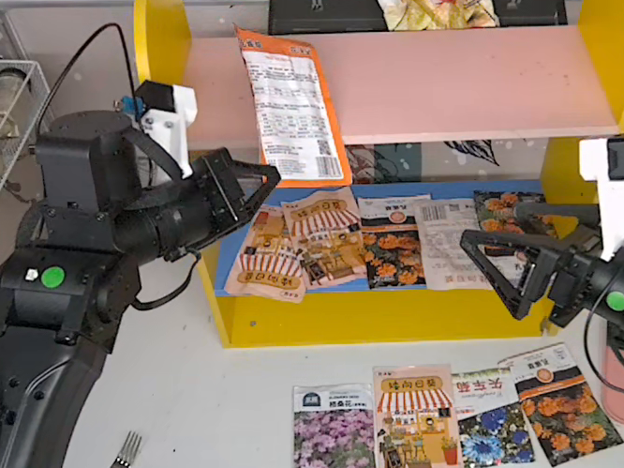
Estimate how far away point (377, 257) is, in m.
0.96
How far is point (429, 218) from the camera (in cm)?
100.0
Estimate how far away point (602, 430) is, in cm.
94.5
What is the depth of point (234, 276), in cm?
94.3
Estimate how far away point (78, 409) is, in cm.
45.8
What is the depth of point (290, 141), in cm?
69.8
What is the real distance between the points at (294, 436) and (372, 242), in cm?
29.2
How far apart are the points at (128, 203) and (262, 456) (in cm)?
51.7
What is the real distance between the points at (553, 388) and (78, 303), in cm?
73.1
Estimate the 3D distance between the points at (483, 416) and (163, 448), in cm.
44.7
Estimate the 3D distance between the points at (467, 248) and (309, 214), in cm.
49.2
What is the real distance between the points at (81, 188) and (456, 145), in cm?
83.2
